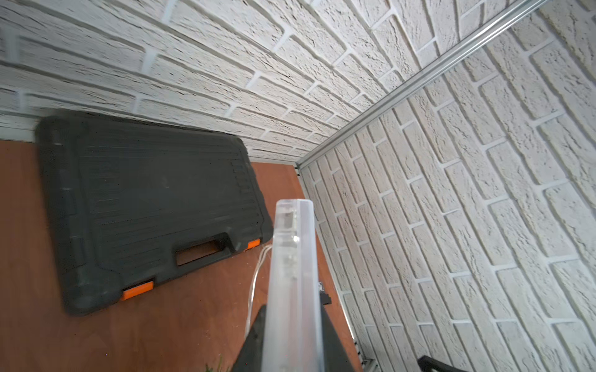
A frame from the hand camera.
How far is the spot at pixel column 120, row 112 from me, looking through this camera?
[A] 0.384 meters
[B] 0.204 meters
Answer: A
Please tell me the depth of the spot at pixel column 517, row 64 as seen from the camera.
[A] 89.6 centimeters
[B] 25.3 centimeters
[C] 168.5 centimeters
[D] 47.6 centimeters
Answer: D
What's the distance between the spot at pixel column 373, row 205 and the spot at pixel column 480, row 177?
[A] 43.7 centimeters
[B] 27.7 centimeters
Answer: B
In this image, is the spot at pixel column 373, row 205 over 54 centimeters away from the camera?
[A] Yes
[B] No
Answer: A
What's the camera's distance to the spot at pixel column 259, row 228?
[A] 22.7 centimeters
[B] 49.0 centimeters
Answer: B
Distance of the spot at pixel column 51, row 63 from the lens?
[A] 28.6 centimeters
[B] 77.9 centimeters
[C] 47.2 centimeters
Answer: A
